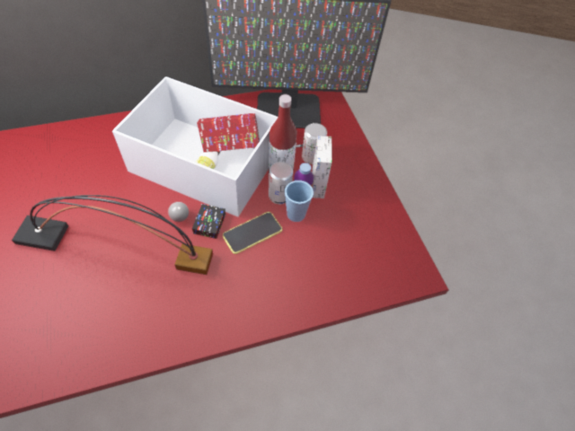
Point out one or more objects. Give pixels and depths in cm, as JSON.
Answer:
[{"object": "bottle", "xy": [282, 136], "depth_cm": 117.6}, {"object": "ball", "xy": [178, 212], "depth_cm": 119.7}, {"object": "box", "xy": [322, 166], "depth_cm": 119.3}]

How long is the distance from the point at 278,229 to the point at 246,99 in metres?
0.560

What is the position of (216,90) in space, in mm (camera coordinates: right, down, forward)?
(-275, -489, 1695)

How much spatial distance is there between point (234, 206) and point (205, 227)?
0.101m

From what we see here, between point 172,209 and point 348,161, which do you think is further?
point 348,161

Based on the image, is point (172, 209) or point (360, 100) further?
point (360, 100)

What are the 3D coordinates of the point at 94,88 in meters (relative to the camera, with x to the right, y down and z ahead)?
(-0.680, -0.448, 1.534)

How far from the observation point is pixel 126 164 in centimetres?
130.6

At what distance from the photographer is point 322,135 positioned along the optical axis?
129.4 centimetres

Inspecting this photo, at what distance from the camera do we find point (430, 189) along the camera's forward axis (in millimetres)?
2401

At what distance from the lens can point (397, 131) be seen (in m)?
2.643

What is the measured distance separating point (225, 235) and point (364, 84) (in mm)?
676

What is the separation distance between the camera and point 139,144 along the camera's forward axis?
3.882 ft

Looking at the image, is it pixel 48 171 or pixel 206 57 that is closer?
pixel 48 171

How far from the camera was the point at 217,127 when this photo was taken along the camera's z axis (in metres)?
1.270

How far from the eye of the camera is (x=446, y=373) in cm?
184.2

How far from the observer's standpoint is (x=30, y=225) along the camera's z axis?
1.177m

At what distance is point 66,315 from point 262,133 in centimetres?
73.2
